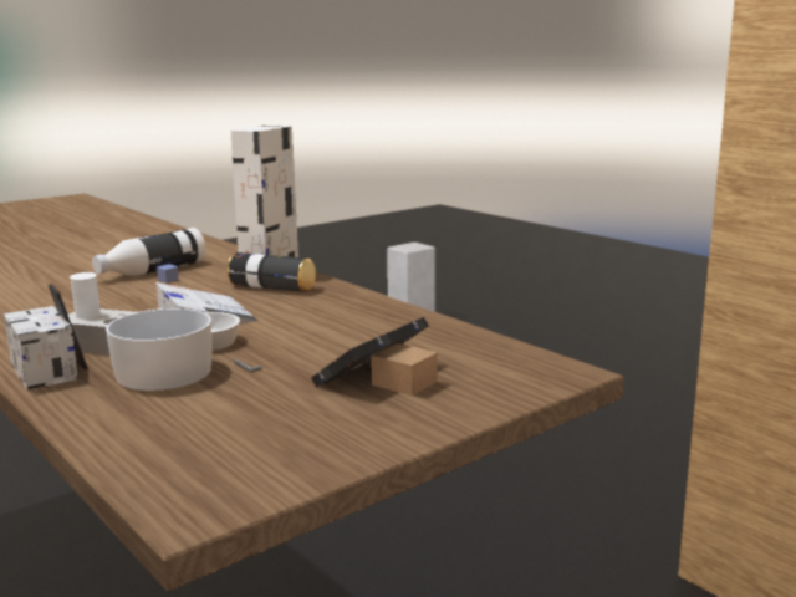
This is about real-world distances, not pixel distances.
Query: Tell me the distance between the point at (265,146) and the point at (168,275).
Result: 26.5 centimetres
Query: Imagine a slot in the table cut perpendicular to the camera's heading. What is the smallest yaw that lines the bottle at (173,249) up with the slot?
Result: 47 degrees
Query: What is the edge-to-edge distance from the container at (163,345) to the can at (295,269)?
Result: 28.0 centimetres
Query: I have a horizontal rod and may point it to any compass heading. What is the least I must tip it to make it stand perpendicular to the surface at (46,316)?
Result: 90 degrees
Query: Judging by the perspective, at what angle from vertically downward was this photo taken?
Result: 73 degrees
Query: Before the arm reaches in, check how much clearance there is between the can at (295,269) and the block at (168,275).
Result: 10.3 centimetres
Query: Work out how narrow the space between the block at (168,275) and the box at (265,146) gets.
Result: 10.0 centimetres
